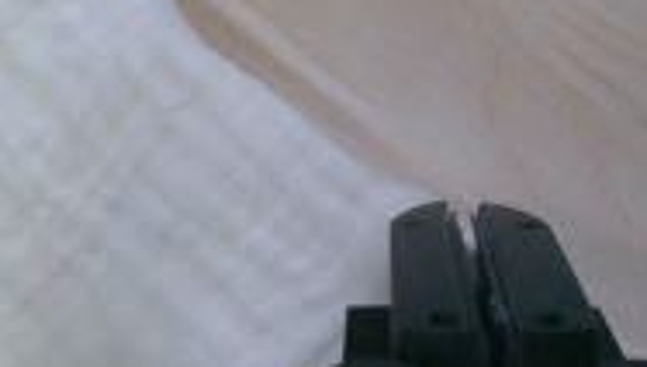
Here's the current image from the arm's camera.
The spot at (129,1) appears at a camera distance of 16 centimetres.
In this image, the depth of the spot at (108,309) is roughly 11 centimetres.
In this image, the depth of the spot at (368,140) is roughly 13 centimetres.
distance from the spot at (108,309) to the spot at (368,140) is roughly 5 centimetres
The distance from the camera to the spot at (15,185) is 13 centimetres.
